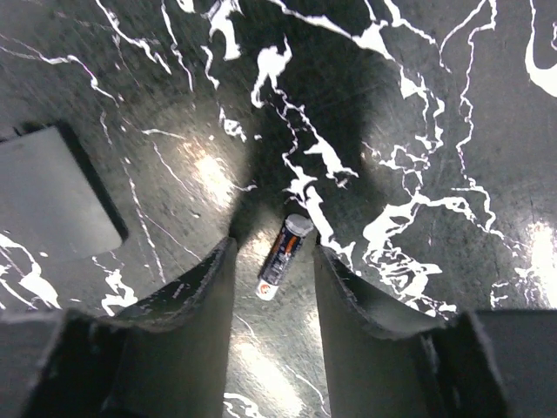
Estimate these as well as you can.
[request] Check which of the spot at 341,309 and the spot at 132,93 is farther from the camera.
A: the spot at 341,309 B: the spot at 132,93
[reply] B
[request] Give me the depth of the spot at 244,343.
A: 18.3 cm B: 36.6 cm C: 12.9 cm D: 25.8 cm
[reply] A
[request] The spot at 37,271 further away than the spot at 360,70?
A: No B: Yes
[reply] B
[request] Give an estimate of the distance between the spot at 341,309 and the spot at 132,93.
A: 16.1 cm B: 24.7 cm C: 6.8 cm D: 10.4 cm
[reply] D
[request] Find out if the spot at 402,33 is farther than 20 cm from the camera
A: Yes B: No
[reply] B
